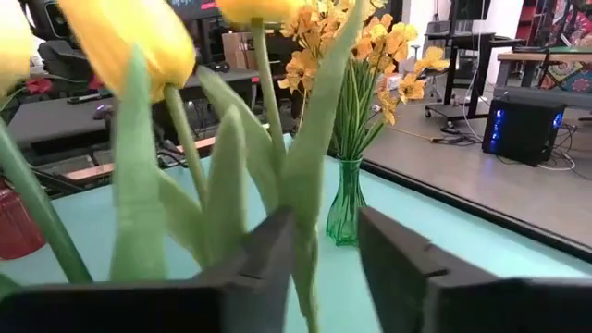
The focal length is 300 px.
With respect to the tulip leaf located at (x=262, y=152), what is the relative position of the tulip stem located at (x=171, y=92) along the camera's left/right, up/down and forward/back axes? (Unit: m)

0.031m to the left, then 0.021m up, then 0.014m back

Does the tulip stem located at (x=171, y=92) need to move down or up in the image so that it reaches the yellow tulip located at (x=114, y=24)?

Up

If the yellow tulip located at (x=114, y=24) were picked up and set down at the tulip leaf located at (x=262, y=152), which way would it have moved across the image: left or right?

Right

